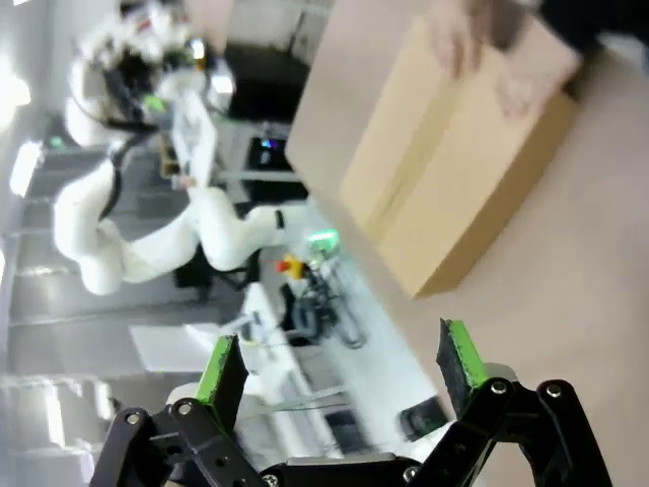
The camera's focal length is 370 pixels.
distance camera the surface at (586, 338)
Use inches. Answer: 15.5
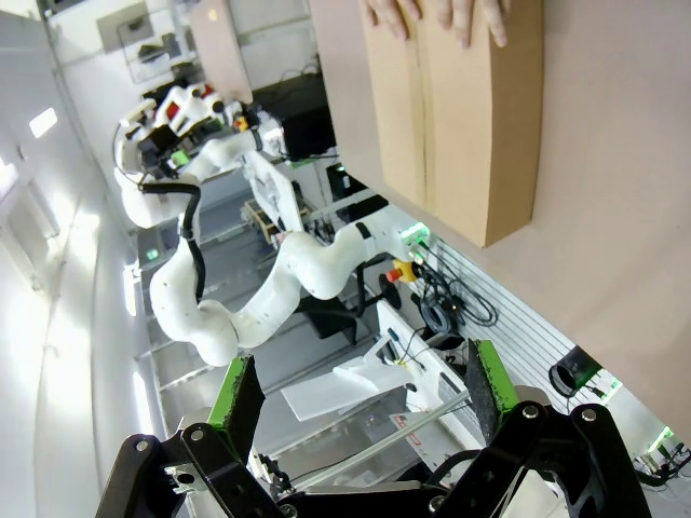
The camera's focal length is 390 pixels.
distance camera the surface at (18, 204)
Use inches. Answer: 90.9
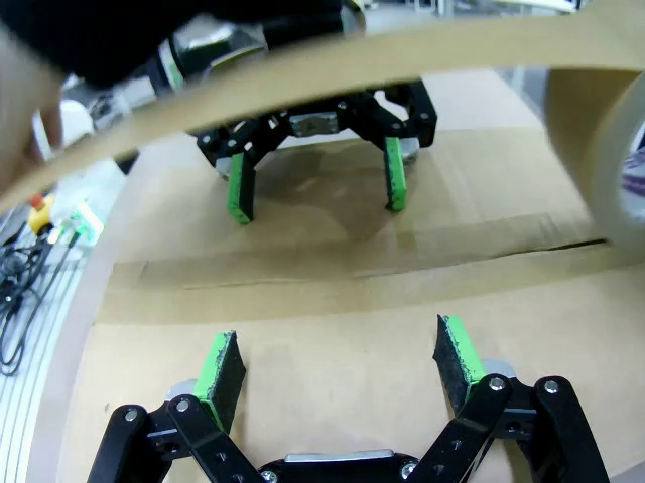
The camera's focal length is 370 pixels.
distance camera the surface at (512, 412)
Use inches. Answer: 3.7
